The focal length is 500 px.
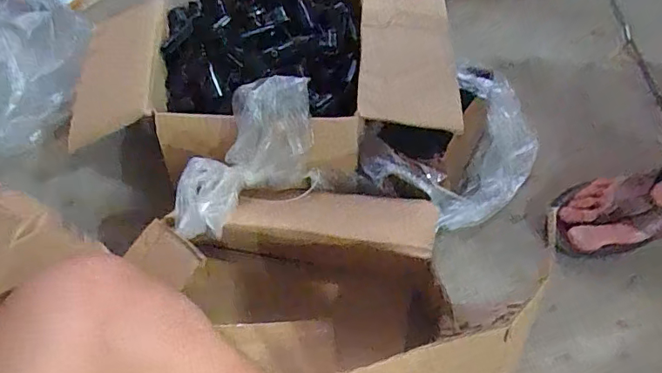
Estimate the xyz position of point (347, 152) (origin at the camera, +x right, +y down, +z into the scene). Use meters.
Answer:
(0.021, -0.043, 0.649)

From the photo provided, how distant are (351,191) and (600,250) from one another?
324 millimetres

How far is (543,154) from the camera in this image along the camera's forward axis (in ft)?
2.43

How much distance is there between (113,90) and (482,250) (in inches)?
24.68

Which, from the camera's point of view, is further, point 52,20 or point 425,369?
point 52,20

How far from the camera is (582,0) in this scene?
952 mm

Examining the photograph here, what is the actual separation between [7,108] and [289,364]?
63.2 cm

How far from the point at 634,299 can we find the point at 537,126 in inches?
11.09

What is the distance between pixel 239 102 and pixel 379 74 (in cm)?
21.4

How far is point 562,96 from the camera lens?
0.82 metres

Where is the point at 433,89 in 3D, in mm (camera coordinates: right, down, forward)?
(138, -131, 681)

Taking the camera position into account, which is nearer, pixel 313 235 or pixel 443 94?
pixel 313 235

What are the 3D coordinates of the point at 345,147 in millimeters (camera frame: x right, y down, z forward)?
(18, -50, 646)

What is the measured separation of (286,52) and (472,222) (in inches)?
13.93

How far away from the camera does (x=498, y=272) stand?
0.66 metres

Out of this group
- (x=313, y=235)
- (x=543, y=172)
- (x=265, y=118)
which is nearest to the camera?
(x=313, y=235)

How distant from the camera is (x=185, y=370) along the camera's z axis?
0.39m

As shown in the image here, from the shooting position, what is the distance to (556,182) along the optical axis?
2.322ft

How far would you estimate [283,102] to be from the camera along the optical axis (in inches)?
24.45

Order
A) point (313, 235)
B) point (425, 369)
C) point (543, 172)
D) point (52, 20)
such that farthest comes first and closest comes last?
point (52, 20) > point (543, 172) > point (313, 235) > point (425, 369)

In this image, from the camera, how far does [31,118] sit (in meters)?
0.83

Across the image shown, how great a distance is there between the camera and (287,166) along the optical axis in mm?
635

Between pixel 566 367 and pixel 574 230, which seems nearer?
pixel 566 367
